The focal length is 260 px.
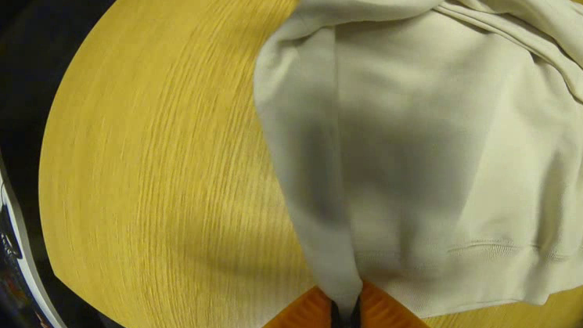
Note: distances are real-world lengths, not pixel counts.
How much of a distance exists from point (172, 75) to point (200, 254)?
6.60 inches

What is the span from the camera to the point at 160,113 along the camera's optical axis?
188mm

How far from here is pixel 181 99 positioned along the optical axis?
0.184 metres

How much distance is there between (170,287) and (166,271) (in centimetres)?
2.2

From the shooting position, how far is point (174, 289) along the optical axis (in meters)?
0.195

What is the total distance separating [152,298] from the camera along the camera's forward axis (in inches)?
8.02

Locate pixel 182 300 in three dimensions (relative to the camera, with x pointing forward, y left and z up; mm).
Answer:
(194, 116, -143)

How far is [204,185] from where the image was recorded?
18.1 cm

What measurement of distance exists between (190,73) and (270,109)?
0.090m

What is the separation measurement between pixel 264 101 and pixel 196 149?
6.9 cm

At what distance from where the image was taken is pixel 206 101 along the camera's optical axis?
0.179 m

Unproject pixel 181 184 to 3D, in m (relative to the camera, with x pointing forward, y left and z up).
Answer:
(0.185, 0.088, -0.016)

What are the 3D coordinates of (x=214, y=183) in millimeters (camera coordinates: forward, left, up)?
(179, 57, -15)

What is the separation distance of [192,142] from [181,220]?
0.070m

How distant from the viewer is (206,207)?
18.1 cm

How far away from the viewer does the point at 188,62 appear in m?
0.183

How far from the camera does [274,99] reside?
15.4 centimetres
